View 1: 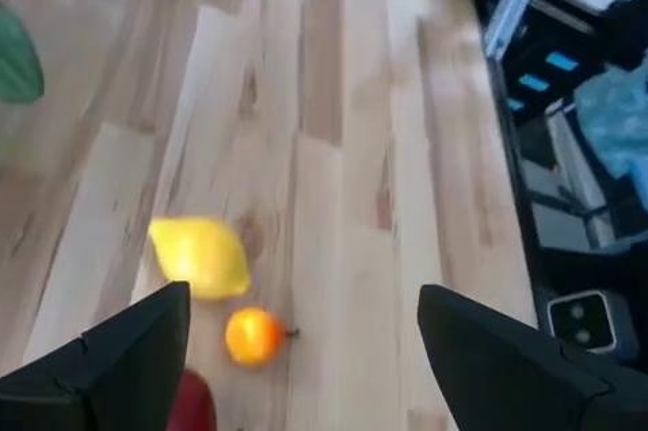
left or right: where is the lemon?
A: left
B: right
A
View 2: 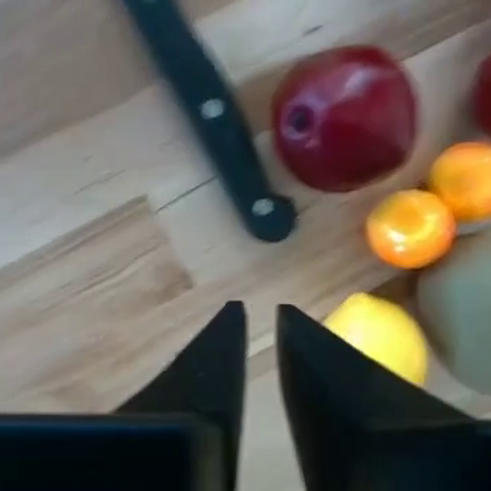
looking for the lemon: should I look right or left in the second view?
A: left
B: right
B
